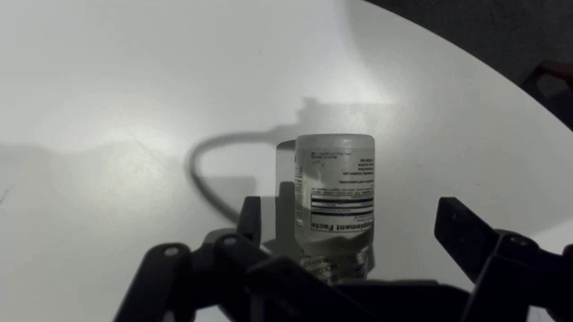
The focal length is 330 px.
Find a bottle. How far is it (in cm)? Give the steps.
Position in the image: (335, 179)
Opposite edges: (294, 207), (374, 207)
Size in the image = 374 - 294 = 80 px
True size ≈ 4.5 cm
Distance = focal length * true size / size in the image = 330 * 4.5 / 80 = 18.6 cm
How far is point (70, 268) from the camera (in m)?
0.21
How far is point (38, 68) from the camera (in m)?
0.20
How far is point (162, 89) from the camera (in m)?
0.21
